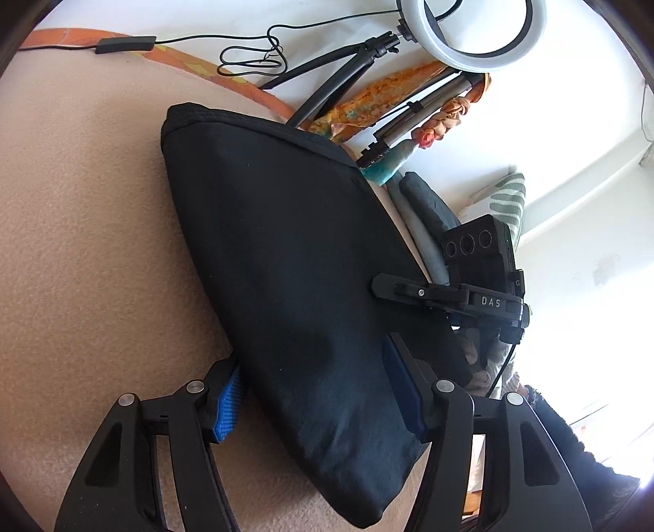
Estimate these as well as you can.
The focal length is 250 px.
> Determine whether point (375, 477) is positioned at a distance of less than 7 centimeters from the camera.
no
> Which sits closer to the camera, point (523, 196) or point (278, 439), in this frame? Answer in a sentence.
Out of point (523, 196) and point (278, 439), closest to the camera is point (278, 439).
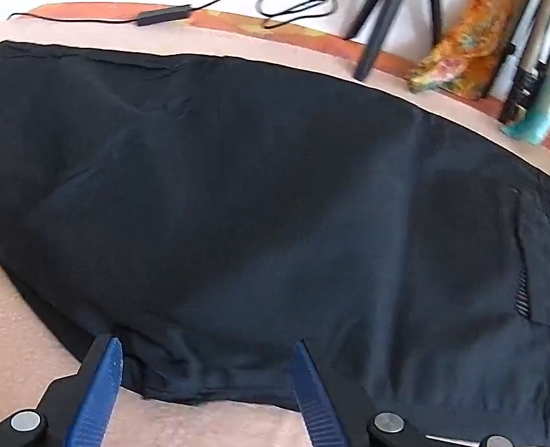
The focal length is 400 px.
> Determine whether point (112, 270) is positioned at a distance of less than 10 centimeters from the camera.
no
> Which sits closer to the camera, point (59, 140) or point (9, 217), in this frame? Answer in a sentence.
Out of point (59, 140) and point (9, 217), closest to the camera is point (9, 217).
